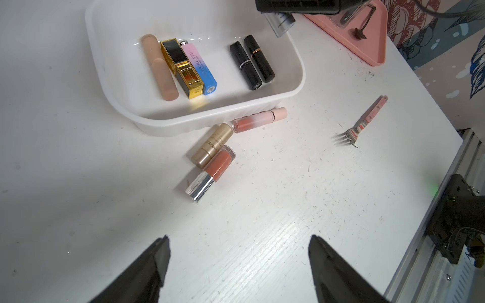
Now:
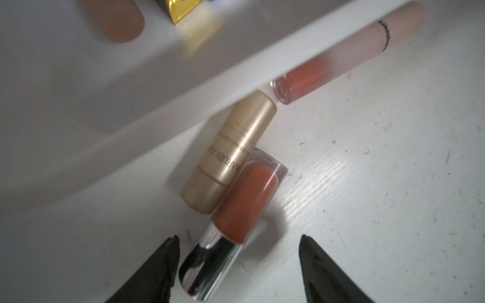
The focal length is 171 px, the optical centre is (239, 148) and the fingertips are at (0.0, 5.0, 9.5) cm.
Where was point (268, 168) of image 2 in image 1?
[228, 153]
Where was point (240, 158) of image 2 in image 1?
[218, 147]
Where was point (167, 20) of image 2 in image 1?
[186, 97]
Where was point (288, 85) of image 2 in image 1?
[237, 125]
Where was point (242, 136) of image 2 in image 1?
[219, 139]
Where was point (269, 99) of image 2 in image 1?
[230, 128]
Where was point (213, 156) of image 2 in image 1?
[207, 144]
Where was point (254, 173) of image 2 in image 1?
[223, 154]
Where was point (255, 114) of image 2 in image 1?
[225, 131]
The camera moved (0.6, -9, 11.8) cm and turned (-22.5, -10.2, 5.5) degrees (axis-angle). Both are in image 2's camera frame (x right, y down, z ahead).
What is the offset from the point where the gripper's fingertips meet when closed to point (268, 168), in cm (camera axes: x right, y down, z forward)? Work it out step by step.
Same point in image 1: (228, 153)
Lens distortion: small
With the camera's turn undone = (228, 153) rotated by (22.5, 10.2, -5.5) degrees = (256, 82)
Disparity in y = 82 - 168 = -86 px
Pixels from centre = 82 - 148 = -66 px
Depth = (focal length * move down - pixels from centre * move ahead) / disparity = (171 * (-9) - (-66) * 11.8) / (-86) = (-1539 - (-778.8)) / (-86) = -760.2 / (-86) = 8.8 cm
Right of the camera = (x - centre x) * depth / focal length = (268 - 239) * 8.8 / 171 = 1.5 cm
Down from the camera = (y - centre y) * depth / focal length = (168 - 148) * 8.8 / 171 = 1.0 cm
Offset = (right, down, depth) - fingertips = (1.5, 1.0, 8.8) - (0.0, 5.0, 9.5) = (1.5, -4.0, -0.7) cm
Between the fingers? no
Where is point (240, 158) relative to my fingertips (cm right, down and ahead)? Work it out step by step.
Same point in image 1: (218, 147)
Lens distortion: small
With the camera's turn undone = (218, 147) rotated by (22.5, 10.2, -5.5) degrees = (245, 77)
Disparity in y = 77 - 158 = -81 px
Pixels from centre = 77 - 148 = -71 px
Depth = (focal length * move down - pixels from centre * move ahead) / disparity = (171 * (-9) - (-71) * 11.8) / (-81) = (-1539 - (-837.8)) / (-81) = -701.2 / (-81) = 8.7 cm
Right of the camera = (x - centre x) * depth / focal length = (240 - 239) * 8.7 / 171 = 0.1 cm
Down from the camera = (y - centre y) * depth / focal length = (158 - 148) * 8.7 / 171 = 0.5 cm
Offset = (right, down, depth) - fingertips = (0.1, 0.5, 8.7) - (0.0, 5.0, 9.5) = (0.1, -4.5, -0.8) cm
Between the fingers? no
